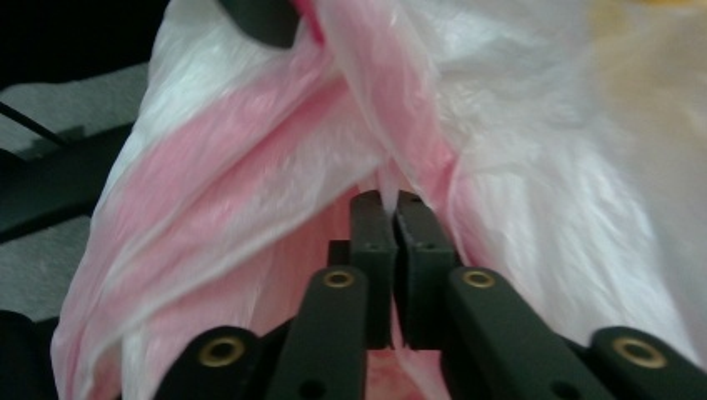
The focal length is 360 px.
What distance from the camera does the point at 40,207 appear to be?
396mm

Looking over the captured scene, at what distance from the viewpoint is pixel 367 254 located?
0.262 feet

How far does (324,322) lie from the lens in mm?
60

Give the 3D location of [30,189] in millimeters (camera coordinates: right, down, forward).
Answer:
(-363, -12, 406)

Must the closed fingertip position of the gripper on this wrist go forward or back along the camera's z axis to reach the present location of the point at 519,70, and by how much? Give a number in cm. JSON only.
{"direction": "forward", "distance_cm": 9.8}

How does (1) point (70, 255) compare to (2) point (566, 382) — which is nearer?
(2) point (566, 382)

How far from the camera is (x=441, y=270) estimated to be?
0.080m

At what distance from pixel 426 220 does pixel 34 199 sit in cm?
48.3

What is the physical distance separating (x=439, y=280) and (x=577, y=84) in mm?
192

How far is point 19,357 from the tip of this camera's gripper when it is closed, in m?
0.429

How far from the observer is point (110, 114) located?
1230 mm

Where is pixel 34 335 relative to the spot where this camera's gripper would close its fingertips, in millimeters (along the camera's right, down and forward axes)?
(-336, 133, 258)

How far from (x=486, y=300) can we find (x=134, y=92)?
4.873ft

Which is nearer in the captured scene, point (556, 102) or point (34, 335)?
point (556, 102)

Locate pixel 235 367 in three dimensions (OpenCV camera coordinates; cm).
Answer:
(-1.7, 2.5, 5.3)

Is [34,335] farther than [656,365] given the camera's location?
Yes

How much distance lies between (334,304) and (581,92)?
21.5 cm

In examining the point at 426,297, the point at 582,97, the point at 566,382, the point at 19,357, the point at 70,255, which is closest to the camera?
the point at 566,382

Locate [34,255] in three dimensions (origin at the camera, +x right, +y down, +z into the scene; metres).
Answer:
(-0.961, 0.170, 1.085)

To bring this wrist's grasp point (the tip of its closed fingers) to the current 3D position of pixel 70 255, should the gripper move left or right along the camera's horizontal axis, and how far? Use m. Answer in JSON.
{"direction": "left", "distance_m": 0.854}

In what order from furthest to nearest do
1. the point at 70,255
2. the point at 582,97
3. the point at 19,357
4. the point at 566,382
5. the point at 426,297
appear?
1. the point at 70,255
2. the point at 19,357
3. the point at 582,97
4. the point at 426,297
5. the point at 566,382

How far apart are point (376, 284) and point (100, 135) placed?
471mm

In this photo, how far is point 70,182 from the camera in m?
0.404

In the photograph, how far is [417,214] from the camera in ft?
0.342

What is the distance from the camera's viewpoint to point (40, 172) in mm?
413

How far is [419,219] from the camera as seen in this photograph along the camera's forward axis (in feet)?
0.320

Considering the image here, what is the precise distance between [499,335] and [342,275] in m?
0.031
